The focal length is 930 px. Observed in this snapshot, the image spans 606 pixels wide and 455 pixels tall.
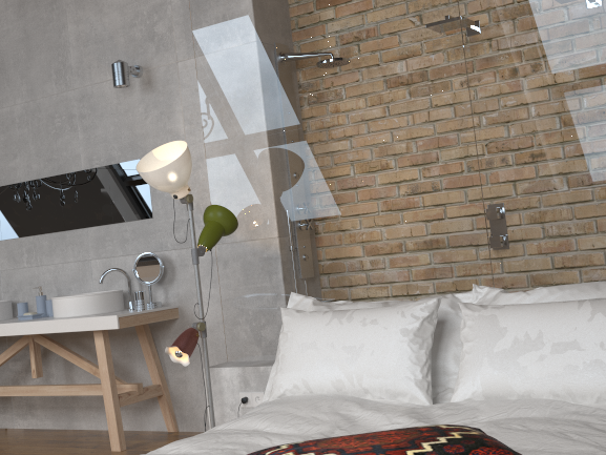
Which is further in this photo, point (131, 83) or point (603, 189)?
point (131, 83)

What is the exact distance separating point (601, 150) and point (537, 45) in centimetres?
50

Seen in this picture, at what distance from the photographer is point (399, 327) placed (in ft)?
11.9

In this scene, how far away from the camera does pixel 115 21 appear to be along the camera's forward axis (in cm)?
583

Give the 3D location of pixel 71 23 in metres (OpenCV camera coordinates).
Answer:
(-1.52, -1.35, 6.02)

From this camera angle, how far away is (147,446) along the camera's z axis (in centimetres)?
530

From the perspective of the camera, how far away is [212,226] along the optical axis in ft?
14.6

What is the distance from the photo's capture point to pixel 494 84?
399cm

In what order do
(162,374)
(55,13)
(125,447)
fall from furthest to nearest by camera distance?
(55,13) → (162,374) → (125,447)

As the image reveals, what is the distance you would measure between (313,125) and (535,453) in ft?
7.41

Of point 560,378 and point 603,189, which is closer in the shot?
point 560,378

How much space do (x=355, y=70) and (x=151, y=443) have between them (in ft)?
8.18

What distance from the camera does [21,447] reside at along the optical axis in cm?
565

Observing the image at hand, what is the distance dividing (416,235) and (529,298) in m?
0.72

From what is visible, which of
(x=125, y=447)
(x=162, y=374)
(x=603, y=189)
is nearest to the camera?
(x=603, y=189)

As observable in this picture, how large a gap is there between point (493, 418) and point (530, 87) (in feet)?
4.78

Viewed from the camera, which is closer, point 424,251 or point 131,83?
point 424,251

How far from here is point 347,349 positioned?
145 inches

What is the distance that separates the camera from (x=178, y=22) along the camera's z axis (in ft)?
18.3

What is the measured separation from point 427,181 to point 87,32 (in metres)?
2.86

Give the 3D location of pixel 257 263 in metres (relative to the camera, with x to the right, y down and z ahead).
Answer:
(-0.22, 0.18, 4.60)

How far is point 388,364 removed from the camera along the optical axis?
3584 mm

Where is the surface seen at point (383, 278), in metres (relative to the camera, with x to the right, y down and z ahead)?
(0.36, 0.23, 4.27)
